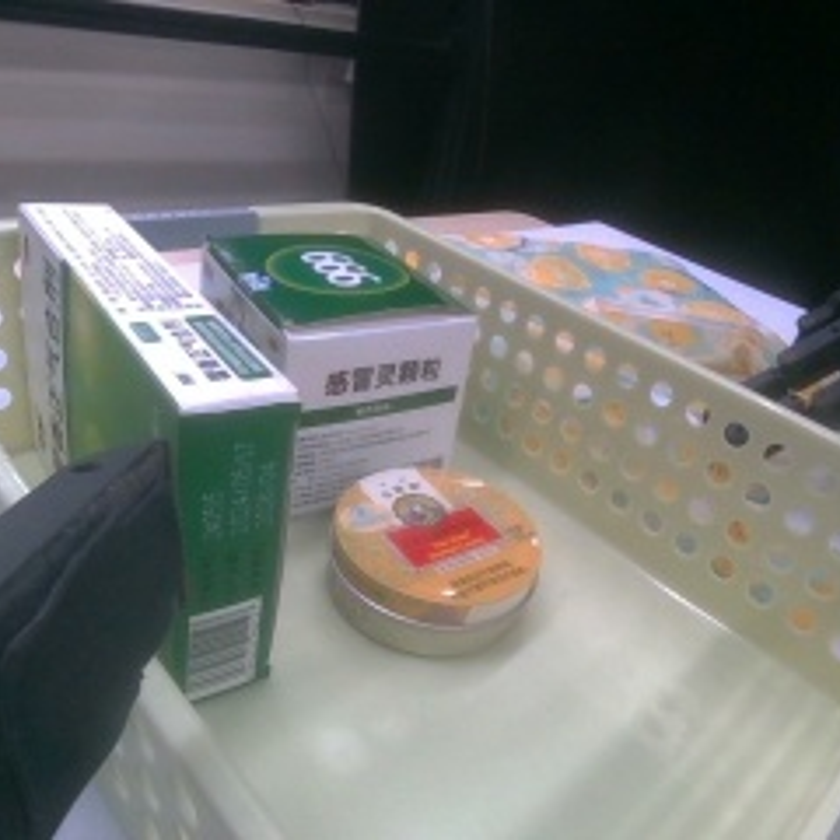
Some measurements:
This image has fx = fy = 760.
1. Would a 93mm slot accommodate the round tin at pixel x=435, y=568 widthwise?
Yes
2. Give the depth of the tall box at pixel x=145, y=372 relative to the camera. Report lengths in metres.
Estimated at 0.173m.
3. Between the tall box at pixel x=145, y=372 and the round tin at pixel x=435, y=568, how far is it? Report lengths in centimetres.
Close to 10.8cm.
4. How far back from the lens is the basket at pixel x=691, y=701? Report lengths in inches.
I'd say 9.5in.
